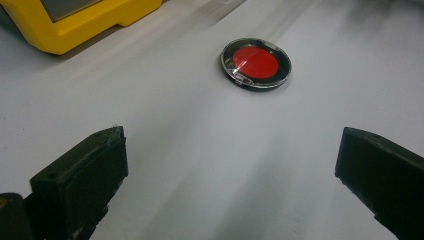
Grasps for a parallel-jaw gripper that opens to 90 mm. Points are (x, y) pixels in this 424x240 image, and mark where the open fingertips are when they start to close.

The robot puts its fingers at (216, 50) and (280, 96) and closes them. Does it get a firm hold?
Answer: Yes

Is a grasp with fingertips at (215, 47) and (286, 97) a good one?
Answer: Yes

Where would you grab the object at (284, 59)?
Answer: [[210, 52], [300, 79]]

